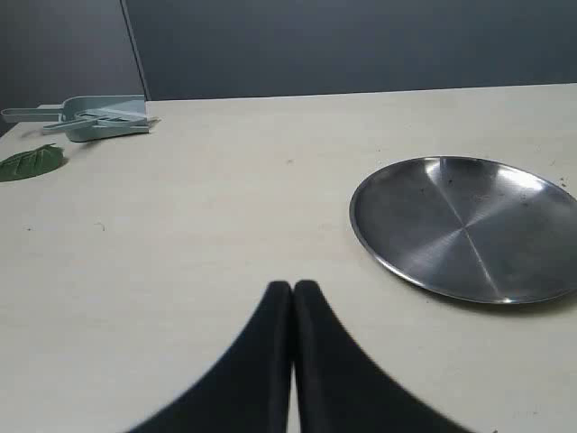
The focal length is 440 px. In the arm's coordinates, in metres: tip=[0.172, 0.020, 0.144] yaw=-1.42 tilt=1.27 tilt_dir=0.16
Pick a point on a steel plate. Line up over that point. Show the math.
Steel plate: pixel (469, 226)
Going straight down, the gripper lands: below the image
Error right in the image ≈ 0.154 m
Error up in the image ≈ 0.223 m
Image right, in the arm's axes = (cos(yaw), sin(yaw)) = (cos(-1.42), sin(-1.42)) = (0.150, -0.989)
Image up, in the arm's axes = (-sin(yaw), cos(yaw)) = (0.989, 0.150)
Move = error right × image right + error up × image up = 0.154 × (0.150, -0.989) + 0.223 × (0.989, 0.150) = (0.244, -0.119) m
New position = tip + move = (0.172, 0.020) + (0.244, -0.119) = (0.416, -0.099) m
Length of the move = √(0.244² + (-0.119)²) = 0.271 m
Already lined up (within 0.02 m)? 0.271 ≥ 0.02, so no
